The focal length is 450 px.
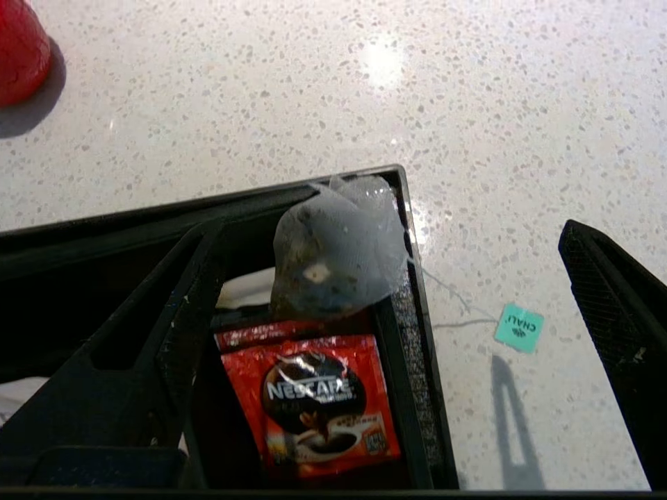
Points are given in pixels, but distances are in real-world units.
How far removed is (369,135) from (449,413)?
16.3 cm

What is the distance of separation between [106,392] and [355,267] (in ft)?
0.26

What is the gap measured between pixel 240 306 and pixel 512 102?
0.19 meters

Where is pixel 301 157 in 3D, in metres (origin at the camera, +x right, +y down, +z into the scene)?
(-0.018, -0.054, 0.272)

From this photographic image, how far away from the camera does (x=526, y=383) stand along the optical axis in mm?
230

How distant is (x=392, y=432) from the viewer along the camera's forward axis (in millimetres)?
188

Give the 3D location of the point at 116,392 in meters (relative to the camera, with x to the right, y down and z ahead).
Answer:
(-0.035, 0.023, 0.076)

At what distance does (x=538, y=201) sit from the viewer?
9.72 inches

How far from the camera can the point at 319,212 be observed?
135 mm

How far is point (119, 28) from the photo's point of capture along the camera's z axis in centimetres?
31.1

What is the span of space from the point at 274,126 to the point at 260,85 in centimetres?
3.0

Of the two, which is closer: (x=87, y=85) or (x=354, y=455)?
(x=354, y=455)

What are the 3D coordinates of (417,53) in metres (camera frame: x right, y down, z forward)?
(0.052, -0.120, 0.276)

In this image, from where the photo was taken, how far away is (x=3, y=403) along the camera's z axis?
0.542 ft

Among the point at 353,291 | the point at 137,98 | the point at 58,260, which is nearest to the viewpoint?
the point at 353,291

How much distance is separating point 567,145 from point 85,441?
264 millimetres

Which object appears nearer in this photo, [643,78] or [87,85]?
[643,78]

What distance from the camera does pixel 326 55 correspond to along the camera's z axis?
28.5 cm

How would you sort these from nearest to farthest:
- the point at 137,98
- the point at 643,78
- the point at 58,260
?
the point at 58,260 < the point at 643,78 < the point at 137,98

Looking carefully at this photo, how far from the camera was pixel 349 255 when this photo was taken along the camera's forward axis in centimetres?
13.7

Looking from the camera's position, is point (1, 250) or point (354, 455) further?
point (1, 250)

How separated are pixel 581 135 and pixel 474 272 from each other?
0.329ft

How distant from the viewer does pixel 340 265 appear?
139mm
